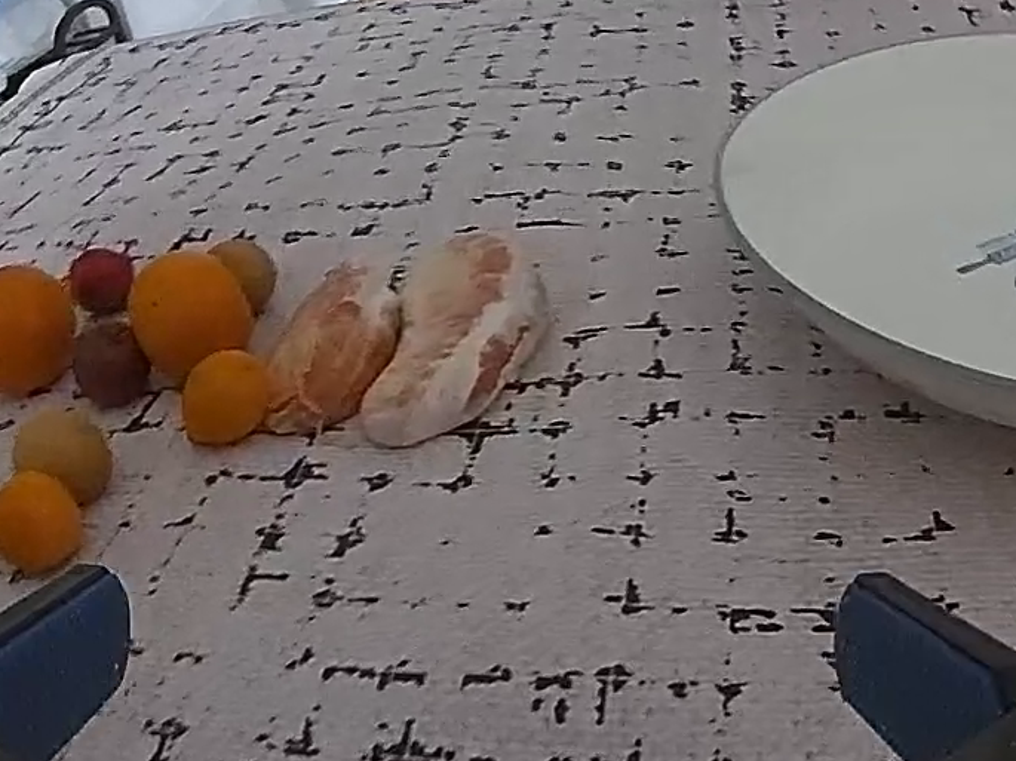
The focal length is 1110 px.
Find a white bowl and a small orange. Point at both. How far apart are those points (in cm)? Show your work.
White bowl: pixel (892, 166), depth ≈ 33.0 cm
Small orange: pixel (227, 396), depth ≈ 28.9 cm
Difference in the image plane ≈ 20.8 cm
Depth difference = 33.0 - 28.9 = 4.1 cm
Total distance = √(difference in the image plane² + depth difference²) = √(20.8² + 4.1²) = 21.2 cm
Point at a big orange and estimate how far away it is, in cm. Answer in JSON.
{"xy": [17, 330], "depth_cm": 32.4}
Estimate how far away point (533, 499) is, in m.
0.256
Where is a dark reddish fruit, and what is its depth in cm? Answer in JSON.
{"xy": [109, 362], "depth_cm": 31.5}
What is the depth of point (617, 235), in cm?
35.2
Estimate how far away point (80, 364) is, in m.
0.317
